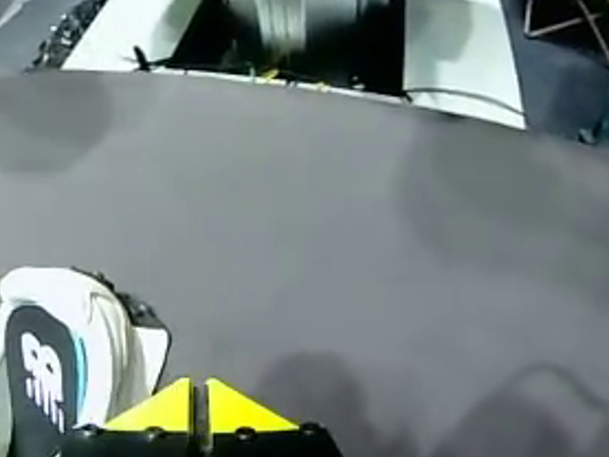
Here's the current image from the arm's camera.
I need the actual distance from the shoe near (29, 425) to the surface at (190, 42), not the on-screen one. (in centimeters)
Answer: Around 76 centimetres
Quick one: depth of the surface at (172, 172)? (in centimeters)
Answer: Around 38 centimetres
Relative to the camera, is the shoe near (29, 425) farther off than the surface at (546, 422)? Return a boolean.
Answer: False
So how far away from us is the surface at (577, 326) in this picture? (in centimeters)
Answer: Around 32 centimetres
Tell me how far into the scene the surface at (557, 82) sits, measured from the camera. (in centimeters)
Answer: Around 146 centimetres
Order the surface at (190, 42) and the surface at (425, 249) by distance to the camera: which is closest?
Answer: The surface at (425, 249)
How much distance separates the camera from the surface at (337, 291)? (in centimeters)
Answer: Around 33 centimetres
